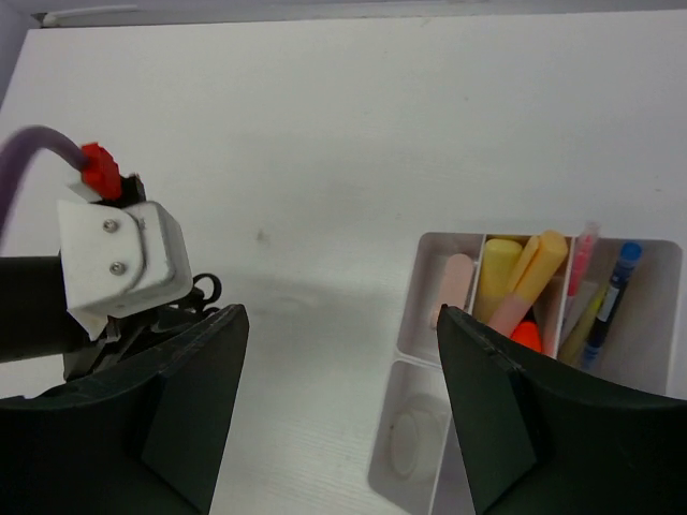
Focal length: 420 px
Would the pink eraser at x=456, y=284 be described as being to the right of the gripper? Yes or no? Yes.
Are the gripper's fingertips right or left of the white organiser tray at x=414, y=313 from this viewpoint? Left.
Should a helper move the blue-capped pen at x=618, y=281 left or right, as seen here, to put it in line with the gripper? Left.
